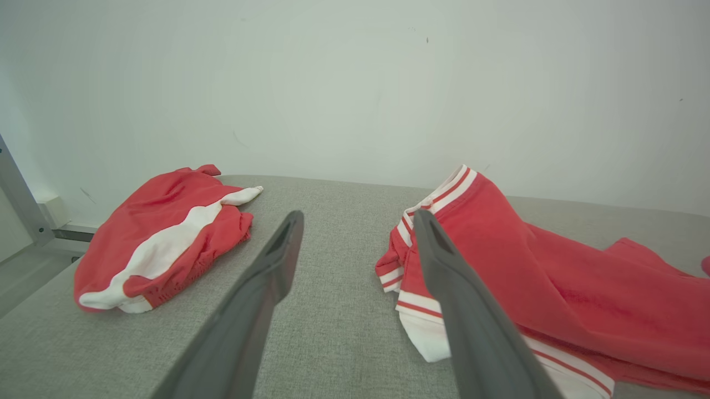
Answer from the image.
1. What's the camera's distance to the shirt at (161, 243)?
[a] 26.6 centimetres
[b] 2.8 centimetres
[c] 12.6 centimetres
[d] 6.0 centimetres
a
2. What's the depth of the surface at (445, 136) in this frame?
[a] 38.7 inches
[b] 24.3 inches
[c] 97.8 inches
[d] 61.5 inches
b
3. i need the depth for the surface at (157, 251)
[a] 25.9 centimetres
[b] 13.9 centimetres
a
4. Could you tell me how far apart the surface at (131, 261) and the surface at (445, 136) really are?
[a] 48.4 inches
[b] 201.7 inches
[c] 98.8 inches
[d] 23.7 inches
d
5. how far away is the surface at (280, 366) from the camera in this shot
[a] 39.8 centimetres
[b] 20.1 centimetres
b
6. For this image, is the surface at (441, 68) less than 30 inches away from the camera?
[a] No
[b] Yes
b
